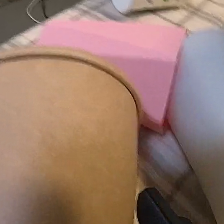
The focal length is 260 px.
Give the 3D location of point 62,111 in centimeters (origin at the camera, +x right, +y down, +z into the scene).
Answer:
(-1.6, 0.0, 8.2)

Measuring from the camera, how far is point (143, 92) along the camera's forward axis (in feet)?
0.462

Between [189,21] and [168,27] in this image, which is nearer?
[168,27]

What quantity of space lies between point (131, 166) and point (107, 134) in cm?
1.8

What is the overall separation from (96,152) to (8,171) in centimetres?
2.8

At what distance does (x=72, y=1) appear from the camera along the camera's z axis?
72.4 cm

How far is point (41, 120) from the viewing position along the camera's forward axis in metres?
0.079

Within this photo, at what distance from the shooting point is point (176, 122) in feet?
0.461

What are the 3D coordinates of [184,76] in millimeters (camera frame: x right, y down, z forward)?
(39, -18, 131)

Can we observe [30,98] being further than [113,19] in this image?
No

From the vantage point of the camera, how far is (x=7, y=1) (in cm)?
73.3

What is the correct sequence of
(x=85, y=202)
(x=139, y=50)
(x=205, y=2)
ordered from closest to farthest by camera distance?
(x=85, y=202) → (x=139, y=50) → (x=205, y=2)

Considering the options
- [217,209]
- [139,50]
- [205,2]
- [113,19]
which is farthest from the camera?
[205,2]

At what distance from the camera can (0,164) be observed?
0.070 m

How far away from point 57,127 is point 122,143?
0.026 metres

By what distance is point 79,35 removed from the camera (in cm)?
15.5

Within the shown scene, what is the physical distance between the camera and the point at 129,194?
9.2 cm

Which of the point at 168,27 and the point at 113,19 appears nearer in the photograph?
the point at 168,27

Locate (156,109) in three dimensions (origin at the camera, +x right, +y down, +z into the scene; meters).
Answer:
(0.025, -0.002, 0.140)

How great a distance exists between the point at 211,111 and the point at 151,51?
0.045 m

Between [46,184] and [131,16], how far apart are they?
0.811 ft

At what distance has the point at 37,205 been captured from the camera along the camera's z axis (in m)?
0.066

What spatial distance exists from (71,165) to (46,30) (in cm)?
12.1
